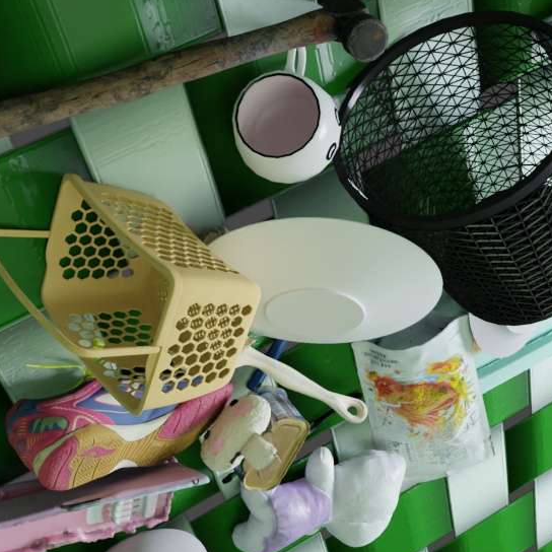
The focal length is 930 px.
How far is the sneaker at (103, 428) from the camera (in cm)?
87.4
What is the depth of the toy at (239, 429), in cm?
92.4
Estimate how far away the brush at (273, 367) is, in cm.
94.2
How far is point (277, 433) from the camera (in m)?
0.972
